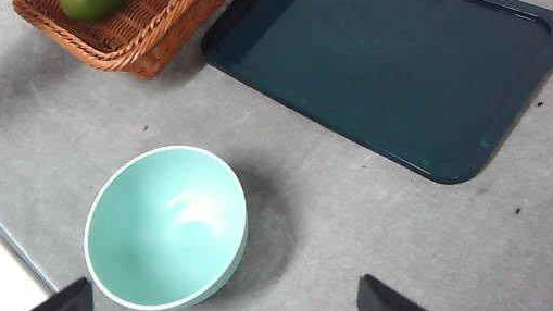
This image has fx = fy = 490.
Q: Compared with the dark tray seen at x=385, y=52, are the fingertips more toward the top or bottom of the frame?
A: bottom
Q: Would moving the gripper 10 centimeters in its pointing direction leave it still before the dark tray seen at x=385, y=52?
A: yes
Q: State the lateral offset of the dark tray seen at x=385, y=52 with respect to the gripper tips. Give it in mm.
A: right 131 millimeters
